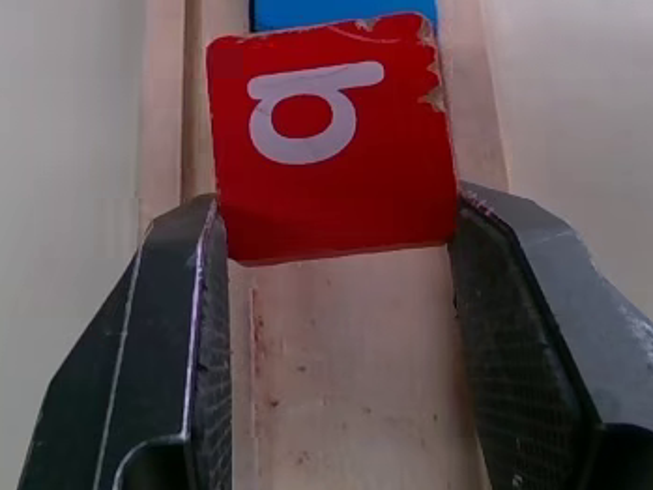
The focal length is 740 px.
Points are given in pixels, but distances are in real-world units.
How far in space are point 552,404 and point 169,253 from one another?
0.132 feet

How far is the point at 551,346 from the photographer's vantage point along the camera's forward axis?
6.8 centimetres

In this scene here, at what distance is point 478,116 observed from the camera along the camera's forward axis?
130 millimetres

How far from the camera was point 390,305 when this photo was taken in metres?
0.12

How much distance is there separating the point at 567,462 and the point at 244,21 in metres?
0.09

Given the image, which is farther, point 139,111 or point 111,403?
point 139,111

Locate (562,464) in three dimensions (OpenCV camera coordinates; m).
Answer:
(0.020, 0.018, 0.066)

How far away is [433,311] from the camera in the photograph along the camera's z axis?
119 millimetres

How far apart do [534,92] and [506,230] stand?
64 mm

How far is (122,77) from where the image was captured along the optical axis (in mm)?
128

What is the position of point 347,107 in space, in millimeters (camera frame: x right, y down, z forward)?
(3, -18, 95)

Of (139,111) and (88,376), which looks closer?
(88,376)

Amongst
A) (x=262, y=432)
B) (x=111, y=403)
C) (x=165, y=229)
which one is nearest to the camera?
(x=111, y=403)

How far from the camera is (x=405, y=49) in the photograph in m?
0.10

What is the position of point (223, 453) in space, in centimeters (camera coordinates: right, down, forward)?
(-1.1, 2.1, 7.8)

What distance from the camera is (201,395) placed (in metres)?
0.07

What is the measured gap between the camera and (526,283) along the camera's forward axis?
74mm

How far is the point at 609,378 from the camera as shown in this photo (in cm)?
6.4

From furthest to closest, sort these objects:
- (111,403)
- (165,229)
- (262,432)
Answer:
(262,432), (165,229), (111,403)

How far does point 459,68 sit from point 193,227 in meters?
0.07

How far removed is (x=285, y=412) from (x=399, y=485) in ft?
0.06

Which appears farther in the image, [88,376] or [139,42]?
[139,42]
